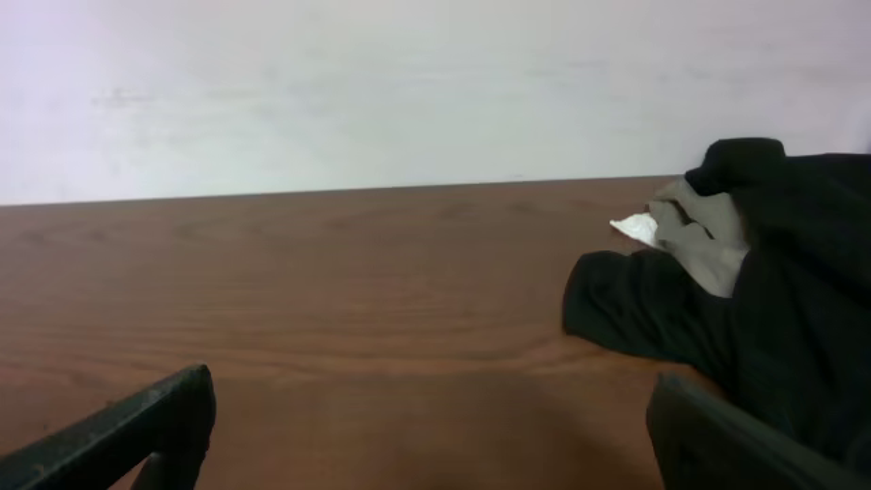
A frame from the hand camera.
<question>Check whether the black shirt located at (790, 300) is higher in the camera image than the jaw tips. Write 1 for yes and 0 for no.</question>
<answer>1</answer>
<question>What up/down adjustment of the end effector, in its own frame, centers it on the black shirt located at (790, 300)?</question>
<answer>7.9 cm down</answer>
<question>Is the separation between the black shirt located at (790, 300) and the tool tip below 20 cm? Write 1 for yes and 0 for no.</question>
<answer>0</answer>
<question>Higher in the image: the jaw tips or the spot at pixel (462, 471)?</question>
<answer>the jaw tips</answer>
